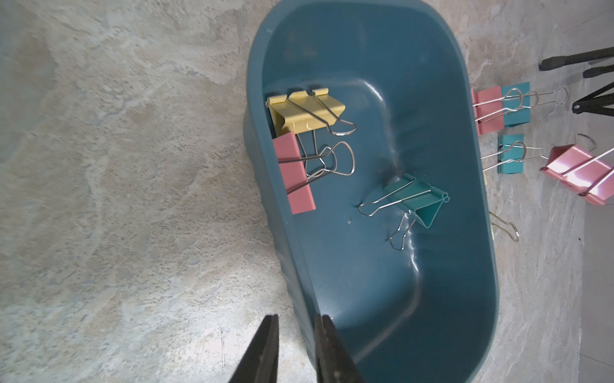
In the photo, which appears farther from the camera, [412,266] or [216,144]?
[412,266]

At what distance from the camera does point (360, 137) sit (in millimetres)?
196

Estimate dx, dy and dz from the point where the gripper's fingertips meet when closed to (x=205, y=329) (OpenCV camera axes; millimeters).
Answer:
(-63, 31, 44)

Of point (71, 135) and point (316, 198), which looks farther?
point (316, 198)

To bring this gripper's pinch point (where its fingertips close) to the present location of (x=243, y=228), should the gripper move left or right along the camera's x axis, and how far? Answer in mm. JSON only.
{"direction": "left", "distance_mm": 41}

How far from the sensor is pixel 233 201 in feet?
0.48

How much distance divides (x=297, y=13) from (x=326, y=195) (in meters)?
0.12

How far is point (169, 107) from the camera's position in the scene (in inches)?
5.04

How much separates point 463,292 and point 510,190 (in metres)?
0.21

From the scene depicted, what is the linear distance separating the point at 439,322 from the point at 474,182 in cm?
12.2

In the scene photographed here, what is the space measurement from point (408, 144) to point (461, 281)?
0.13 metres

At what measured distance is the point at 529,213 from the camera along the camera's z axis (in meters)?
0.33

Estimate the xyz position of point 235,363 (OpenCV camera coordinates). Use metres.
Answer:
(-0.046, 0.109, 0.149)

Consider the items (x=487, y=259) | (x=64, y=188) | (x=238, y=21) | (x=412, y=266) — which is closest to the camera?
(x=64, y=188)

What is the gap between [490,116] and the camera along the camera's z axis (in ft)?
0.77

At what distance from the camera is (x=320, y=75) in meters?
0.17

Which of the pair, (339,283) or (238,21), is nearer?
(238,21)

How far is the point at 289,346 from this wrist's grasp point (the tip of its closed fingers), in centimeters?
9.3

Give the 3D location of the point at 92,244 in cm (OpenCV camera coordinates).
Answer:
(-11.2, 2.4, 11.5)

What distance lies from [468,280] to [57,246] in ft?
0.96

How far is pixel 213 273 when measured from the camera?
0.14 meters

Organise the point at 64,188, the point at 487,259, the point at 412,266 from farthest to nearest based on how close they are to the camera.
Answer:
the point at 412,266 → the point at 487,259 → the point at 64,188

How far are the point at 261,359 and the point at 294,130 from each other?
0.13m

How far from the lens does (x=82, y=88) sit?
112 millimetres

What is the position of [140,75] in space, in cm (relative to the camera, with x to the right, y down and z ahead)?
(-9.2, -6.4, 12.2)

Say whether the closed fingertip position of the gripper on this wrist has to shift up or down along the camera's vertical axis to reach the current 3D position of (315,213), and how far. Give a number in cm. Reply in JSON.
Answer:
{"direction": "up", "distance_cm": 3.6}

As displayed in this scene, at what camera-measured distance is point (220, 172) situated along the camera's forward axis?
5.58 inches
